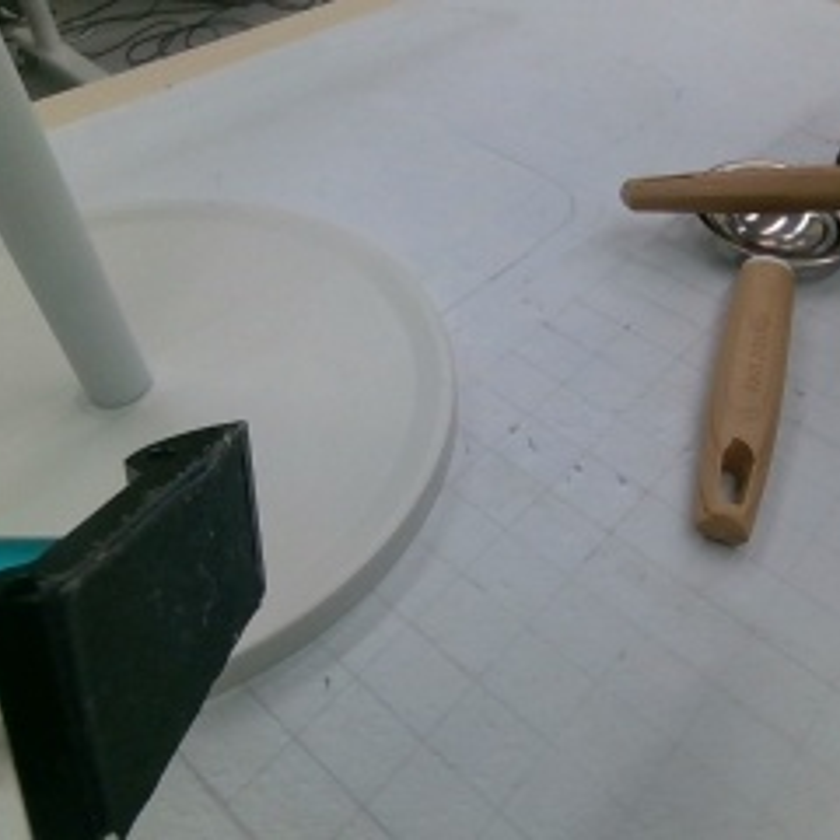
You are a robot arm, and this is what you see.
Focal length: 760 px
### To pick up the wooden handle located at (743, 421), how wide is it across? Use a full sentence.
For the wooden handle located at (743, 421), the width is 0.8 in.

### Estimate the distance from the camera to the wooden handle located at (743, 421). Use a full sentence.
The wooden handle located at (743, 421) lies at roughly 9.1 in from the camera.

